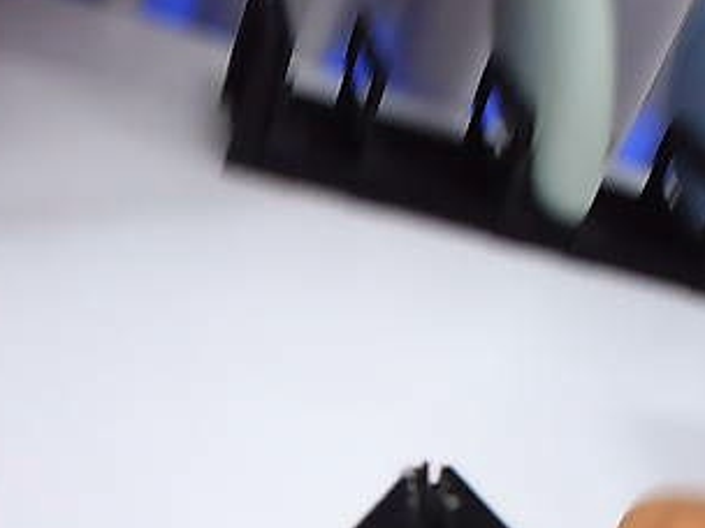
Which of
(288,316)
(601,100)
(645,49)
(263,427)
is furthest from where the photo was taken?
(645,49)

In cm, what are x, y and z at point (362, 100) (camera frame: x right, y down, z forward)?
(0.7, -10.0, 64.4)

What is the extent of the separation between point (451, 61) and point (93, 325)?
47.2 cm

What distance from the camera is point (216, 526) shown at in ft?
1.12

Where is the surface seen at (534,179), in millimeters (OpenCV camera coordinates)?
(106, -49, 608)

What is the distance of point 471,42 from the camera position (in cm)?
80.5

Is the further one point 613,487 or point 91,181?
point 91,181

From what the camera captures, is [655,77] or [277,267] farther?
[655,77]

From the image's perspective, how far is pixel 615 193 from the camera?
71.5 centimetres

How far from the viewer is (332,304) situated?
1.608 feet

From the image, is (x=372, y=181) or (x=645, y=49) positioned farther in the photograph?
(x=645, y=49)

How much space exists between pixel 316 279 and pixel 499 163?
181 millimetres

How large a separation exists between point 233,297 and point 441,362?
0.323 feet

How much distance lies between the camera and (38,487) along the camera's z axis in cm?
33.3

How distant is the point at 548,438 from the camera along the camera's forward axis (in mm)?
450

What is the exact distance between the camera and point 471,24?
0.80 meters

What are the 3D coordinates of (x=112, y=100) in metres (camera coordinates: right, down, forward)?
(-0.134, -0.092, 0.609)

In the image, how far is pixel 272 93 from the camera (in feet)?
1.89

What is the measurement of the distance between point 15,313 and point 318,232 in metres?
0.18

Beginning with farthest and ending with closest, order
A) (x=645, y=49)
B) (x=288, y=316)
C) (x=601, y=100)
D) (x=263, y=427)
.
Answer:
(x=645, y=49), (x=601, y=100), (x=288, y=316), (x=263, y=427)

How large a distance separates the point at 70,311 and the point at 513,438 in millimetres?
187

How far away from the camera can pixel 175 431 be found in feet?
1.23

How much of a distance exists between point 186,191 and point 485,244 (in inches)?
6.94
